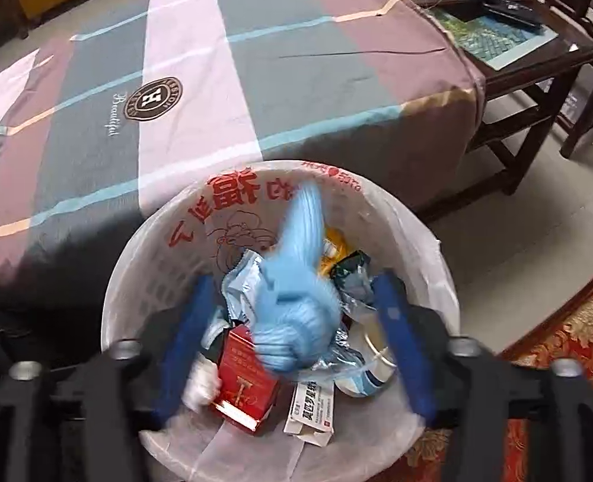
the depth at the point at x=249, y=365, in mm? Looks like 310 millimeters.
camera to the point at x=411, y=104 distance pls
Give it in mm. Approximately 360 millimeters.
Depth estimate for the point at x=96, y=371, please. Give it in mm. Roughly 69 millimeters.
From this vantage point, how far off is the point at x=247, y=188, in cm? Roughly 33.5 centimeters.
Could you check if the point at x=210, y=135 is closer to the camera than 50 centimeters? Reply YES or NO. YES.
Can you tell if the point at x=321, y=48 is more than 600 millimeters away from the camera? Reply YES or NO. NO.
